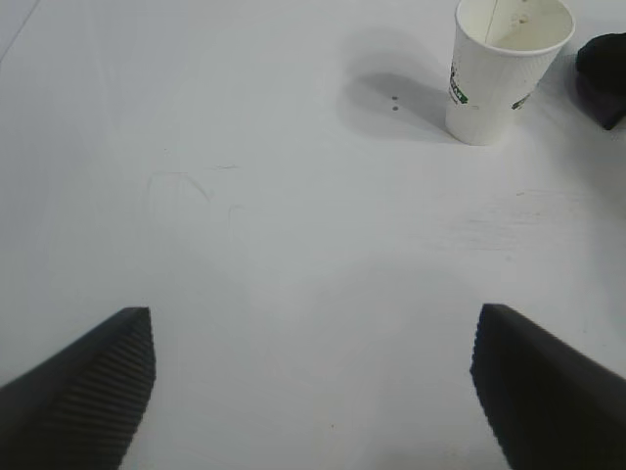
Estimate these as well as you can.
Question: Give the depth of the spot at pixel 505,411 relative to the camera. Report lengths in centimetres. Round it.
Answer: Approximately 11 centimetres.

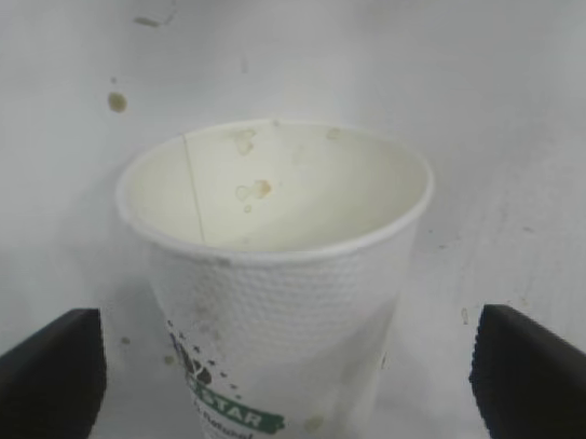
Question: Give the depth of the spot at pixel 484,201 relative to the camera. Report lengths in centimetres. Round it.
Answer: Approximately 21 centimetres.

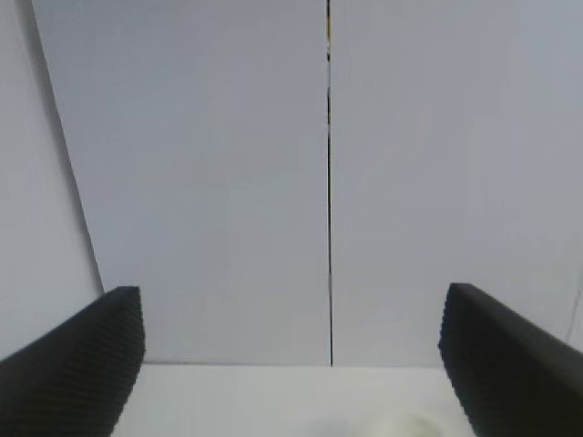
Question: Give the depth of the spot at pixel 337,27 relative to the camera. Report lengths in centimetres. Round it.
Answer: Approximately 60 centimetres.

